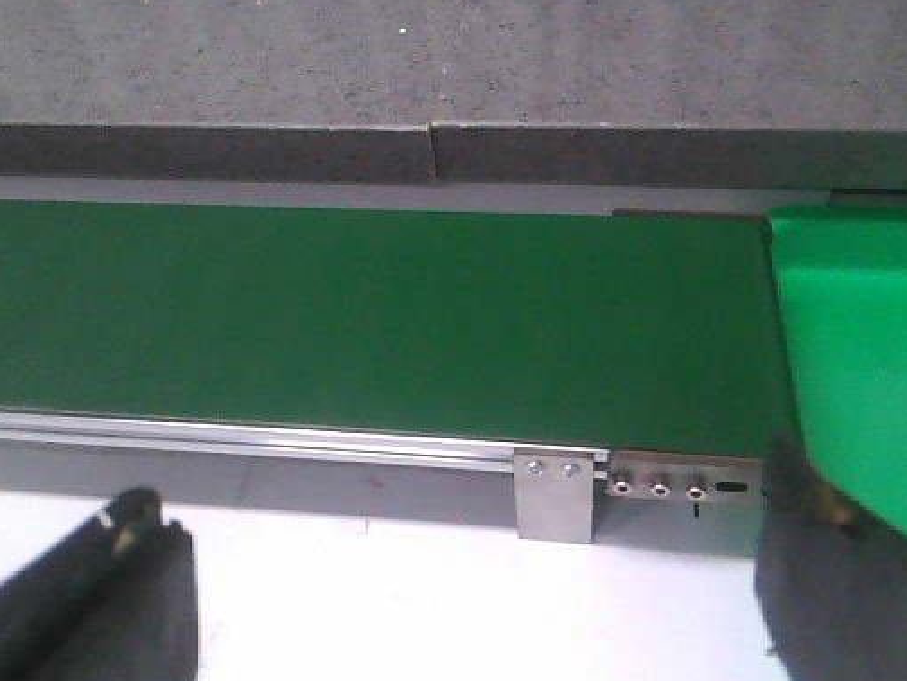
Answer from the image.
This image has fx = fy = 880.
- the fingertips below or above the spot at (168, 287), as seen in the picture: below
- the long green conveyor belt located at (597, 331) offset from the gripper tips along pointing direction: 27.8 cm
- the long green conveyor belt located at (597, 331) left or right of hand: right
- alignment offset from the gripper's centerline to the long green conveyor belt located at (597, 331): 6.2 cm to the right and 8.4 cm down
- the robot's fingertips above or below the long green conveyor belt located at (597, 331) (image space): below
